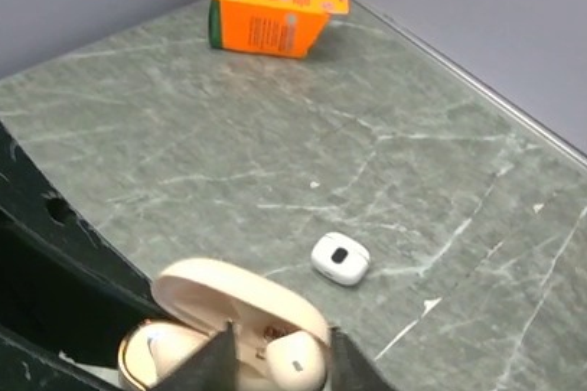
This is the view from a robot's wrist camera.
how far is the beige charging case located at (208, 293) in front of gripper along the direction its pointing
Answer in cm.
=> 1.2 cm.
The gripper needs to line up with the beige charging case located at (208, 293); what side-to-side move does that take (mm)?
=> Left: 19 mm.
